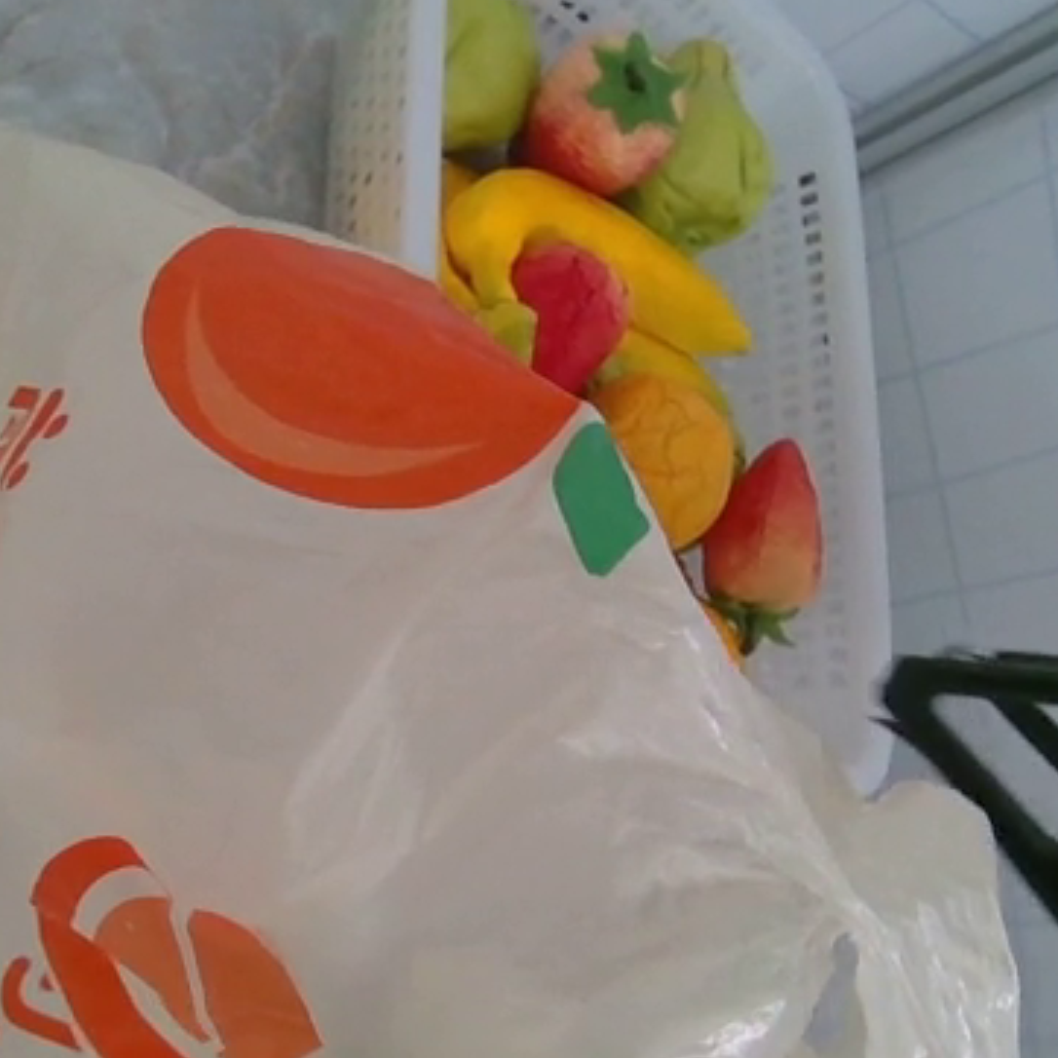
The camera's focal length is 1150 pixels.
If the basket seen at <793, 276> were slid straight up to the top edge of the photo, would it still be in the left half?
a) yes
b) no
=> b
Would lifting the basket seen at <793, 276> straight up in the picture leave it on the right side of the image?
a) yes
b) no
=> a
